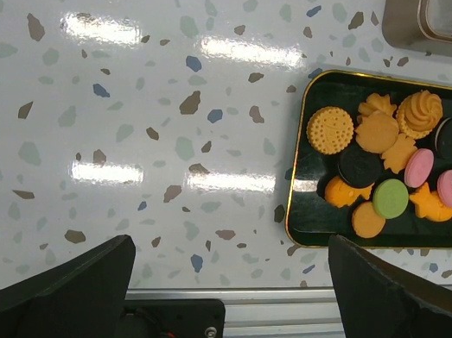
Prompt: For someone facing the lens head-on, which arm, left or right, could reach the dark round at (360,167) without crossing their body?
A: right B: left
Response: B

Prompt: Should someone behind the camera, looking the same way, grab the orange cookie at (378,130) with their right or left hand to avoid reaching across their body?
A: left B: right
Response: B

